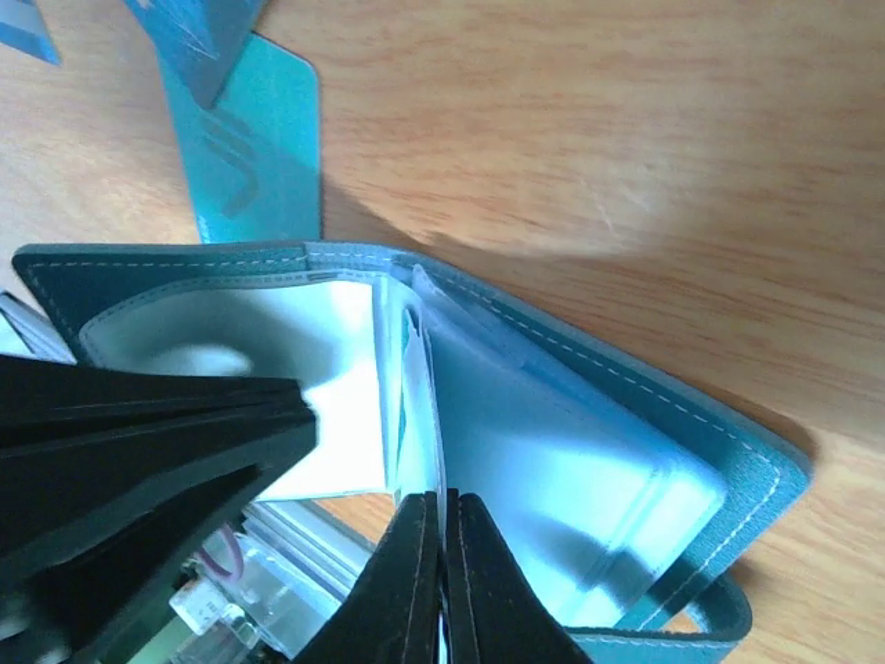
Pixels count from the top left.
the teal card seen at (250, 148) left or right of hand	left
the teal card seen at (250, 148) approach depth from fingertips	60 millimetres
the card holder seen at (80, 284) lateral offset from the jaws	left: 77 millimetres
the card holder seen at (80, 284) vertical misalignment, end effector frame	up: 30 millimetres
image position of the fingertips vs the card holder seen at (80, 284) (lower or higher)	lower
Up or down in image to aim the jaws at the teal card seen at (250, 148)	up
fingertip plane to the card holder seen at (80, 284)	36 millimetres
